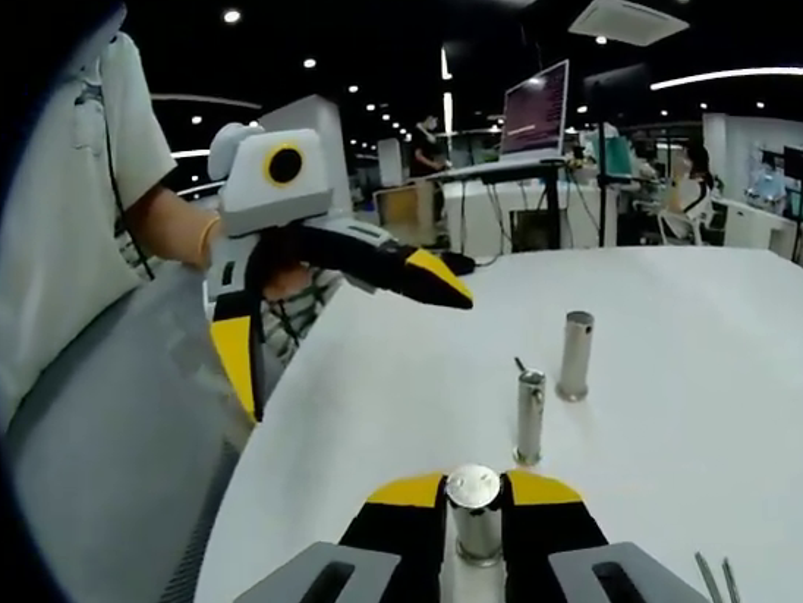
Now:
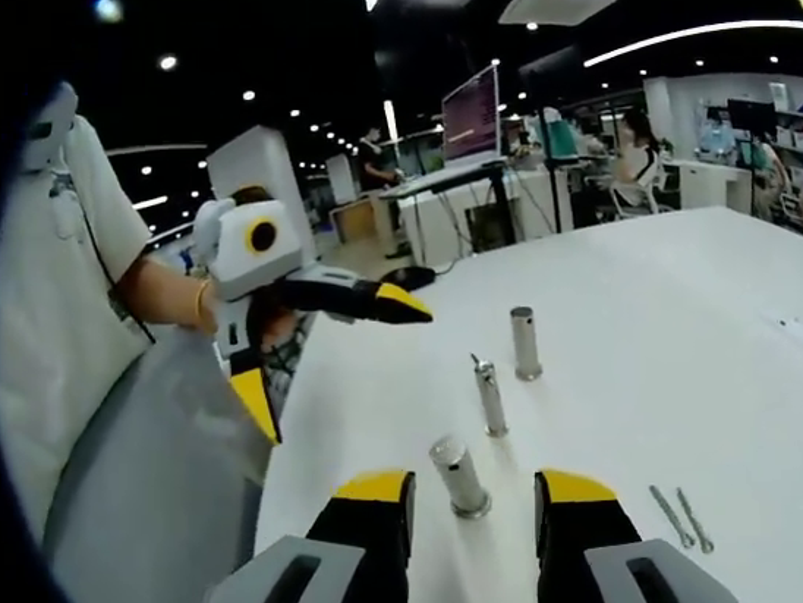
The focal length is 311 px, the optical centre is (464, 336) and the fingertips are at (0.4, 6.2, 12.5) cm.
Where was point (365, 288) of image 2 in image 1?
[394, 250]
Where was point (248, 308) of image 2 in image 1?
[253, 249]
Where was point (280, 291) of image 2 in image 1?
[295, 237]
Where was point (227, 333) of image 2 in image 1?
[222, 272]
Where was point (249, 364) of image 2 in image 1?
[239, 311]
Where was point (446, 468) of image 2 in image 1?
[466, 512]
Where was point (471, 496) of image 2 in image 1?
[486, 542]
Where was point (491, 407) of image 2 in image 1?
[529, 427]
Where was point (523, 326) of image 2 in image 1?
[580, 335]
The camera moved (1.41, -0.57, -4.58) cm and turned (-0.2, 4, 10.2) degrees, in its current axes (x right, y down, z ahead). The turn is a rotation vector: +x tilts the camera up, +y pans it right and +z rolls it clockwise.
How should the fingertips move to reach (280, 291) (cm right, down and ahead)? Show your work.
Same point in image 1: (295, 237)
Lens distortion: too large to triangulate
Estimated depth ≈ 22.1 cm
Right of the camera ≈ -15.1 cm
Down from the camera ≈ -3.7 cm
From the fingertips = (right, down, depth) − fingertips = (-15.1, -3.7, 22.1) − (0.4, 6.2, 12.5) = (-15.5, -9.9, 9.6) cm
Would closing now pinch that exact spot? no
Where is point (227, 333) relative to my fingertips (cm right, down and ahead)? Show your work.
Same point in image 1: (222, 272)
Lens distortion: noticeable, but triangulation still works here
Corrected for the turn = (222, 272) rotated by (0.2, -4, -10.2) degrees = (177, 316)
Parallax in x = 177 − 227 = -50 px
Pixels from centre = 177 − 464 = -287 px
Depth = (focal length × move right − pixels from centre × move ahead) / parallax = (311 × 1.41 − (-287) × (-4.58)) / (-50) = (438.51 − 1314.46) / (-50) = -875.95 / (-50) = 17.5 cm
Right of the camera ≈ -16.9 cm
Down from the camera ≈ -0.2 cm
From the fingertips = (right, down, depth) − fingertips = (-16.9, -0.2, 17.5) − (0.4, 6.2, 12.5) = (-17.3, -6.4, 5.0) cm
Would closing now pinch that exact spot? no
